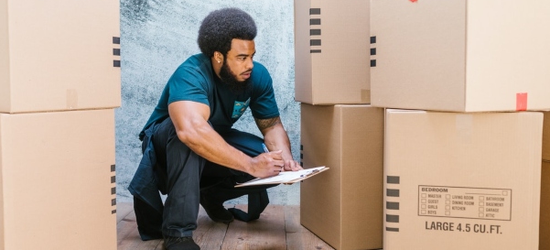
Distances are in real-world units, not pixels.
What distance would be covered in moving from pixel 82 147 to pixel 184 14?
3.96ft

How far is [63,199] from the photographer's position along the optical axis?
4.62 feet

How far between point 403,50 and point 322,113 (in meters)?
0.57

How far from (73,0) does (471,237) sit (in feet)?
4.03

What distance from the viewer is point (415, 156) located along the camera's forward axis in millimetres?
1416

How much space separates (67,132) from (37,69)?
19cm

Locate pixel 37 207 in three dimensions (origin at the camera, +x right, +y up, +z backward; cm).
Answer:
(-61, -21, -134)

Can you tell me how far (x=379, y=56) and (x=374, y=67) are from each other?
0.15ft

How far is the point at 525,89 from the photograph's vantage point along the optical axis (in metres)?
1.35

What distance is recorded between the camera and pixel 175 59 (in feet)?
8.34

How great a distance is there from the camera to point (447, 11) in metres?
1.31

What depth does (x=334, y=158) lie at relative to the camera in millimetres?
1895

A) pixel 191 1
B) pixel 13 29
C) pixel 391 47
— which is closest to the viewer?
pixel 13 29

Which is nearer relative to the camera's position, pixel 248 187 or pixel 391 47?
pixel 391 47

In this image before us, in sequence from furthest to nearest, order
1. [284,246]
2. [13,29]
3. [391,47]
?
[284,246] → [391,47] → [13,29]

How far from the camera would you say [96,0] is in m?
1.49

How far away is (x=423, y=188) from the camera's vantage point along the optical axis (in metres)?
1.42

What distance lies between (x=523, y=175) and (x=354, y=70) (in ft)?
2.28

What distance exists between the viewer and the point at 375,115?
1.87 metres

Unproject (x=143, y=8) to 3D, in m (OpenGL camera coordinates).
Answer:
(-0.63, 0.56, -2.51)

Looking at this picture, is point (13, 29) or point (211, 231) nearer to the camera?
point (13, 29)

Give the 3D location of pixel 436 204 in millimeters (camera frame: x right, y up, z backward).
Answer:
(425, -209, -1415)

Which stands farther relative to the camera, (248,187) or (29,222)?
(248,187)
